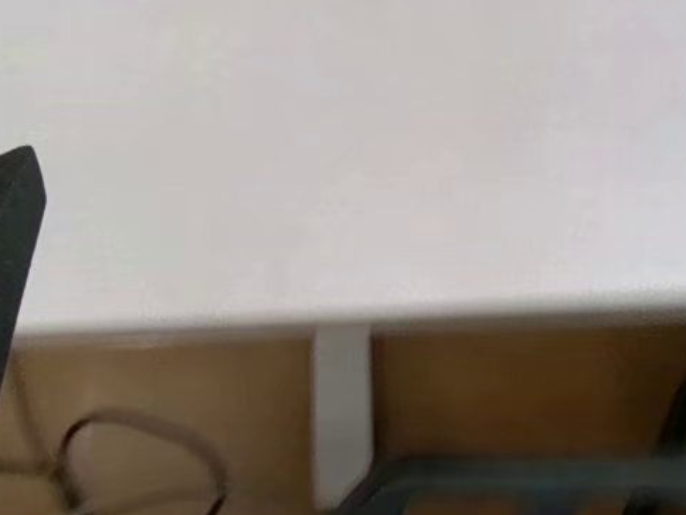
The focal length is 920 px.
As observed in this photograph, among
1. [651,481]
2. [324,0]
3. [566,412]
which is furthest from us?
[566,412]

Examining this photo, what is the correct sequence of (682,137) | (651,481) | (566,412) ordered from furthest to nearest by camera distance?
(566,412), (682,137), (651,481)

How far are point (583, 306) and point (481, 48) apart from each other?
10.0 centimetres

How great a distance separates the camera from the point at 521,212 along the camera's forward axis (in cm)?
29.9

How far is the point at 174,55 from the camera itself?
34.5 cm

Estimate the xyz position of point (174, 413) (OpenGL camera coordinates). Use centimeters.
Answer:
(-20.1, -18.5, -109.5)

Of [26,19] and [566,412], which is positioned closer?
[26,19]

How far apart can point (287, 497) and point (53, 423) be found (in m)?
0.31

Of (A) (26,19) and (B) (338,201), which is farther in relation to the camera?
(A) (26,19)

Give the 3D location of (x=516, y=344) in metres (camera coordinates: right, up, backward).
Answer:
(0.196, -0.097, -1.043)

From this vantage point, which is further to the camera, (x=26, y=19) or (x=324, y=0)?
(x=26, y=19)

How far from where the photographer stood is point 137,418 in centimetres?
110.1

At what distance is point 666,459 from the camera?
276 millimetres

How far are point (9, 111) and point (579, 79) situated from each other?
21.5 cm

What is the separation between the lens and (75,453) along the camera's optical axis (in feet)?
3.60

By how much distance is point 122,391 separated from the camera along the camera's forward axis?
1117 millimetres

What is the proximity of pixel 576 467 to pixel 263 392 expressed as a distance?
825 millimetres

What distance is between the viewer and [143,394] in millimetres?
1111

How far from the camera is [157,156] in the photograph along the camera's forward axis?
1.087 feet

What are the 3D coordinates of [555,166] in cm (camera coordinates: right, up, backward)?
(7.0, 3.1, -30.2)

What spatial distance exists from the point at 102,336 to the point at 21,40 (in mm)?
133

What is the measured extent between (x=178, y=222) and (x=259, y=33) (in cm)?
8.0

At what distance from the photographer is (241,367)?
1.10 metres
